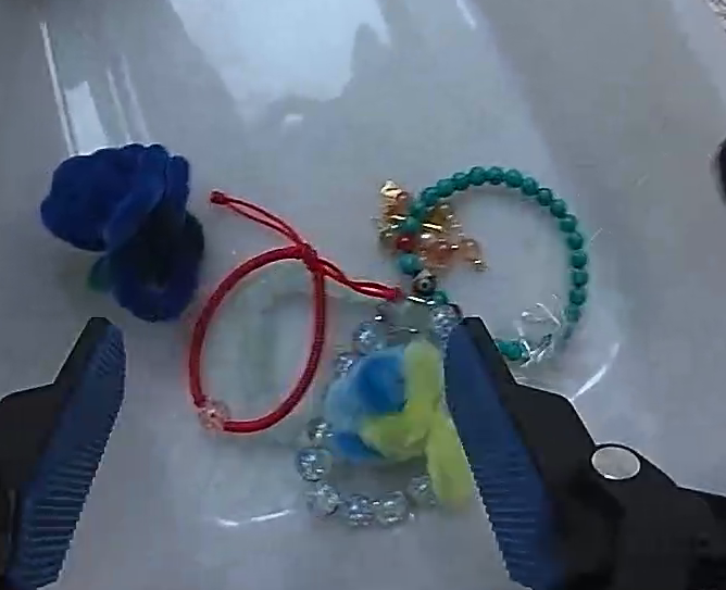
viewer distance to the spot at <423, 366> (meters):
0.170
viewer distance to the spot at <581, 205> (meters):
0.206
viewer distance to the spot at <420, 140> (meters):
0.209
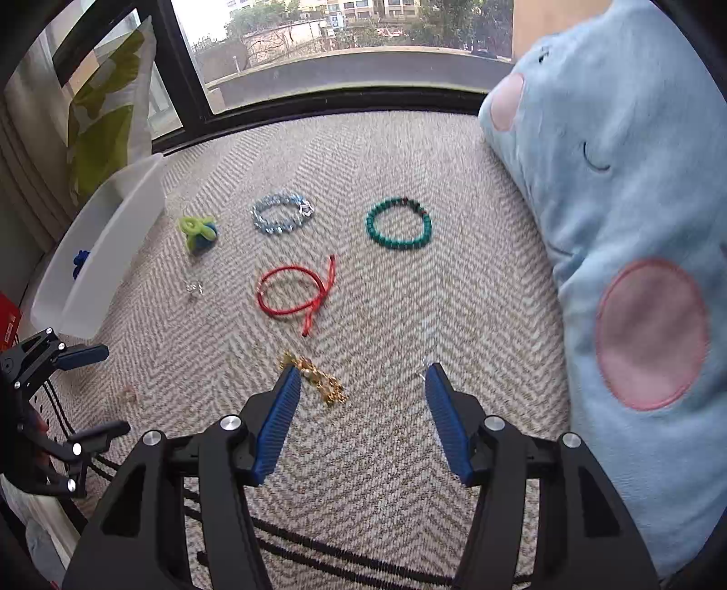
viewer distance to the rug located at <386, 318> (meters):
0.192
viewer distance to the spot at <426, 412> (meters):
0.157
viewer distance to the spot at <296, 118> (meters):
0.401
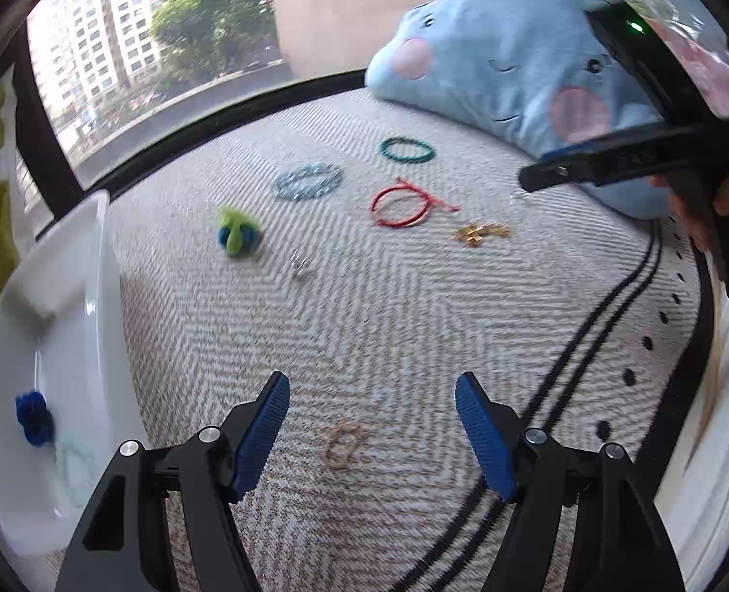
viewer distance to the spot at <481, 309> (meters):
0.181
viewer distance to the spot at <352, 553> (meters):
0.103
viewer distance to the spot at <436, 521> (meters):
0.110
